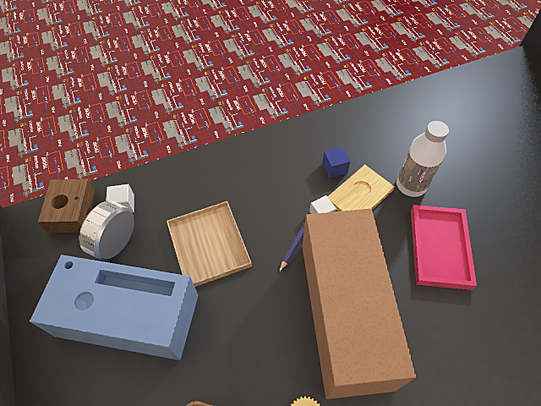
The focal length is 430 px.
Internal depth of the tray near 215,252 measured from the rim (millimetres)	11
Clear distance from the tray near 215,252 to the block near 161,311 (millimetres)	6
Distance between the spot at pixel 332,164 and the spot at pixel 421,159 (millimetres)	142
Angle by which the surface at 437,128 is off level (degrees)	0
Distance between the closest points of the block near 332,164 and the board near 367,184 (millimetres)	12
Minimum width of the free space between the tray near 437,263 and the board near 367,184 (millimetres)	44
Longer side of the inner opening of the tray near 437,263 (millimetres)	115
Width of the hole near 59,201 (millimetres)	26
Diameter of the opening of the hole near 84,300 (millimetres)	25
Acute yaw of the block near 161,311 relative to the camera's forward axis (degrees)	79
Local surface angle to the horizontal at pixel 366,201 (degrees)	0
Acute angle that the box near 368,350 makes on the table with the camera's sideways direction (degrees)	84
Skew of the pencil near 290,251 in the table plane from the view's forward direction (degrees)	30
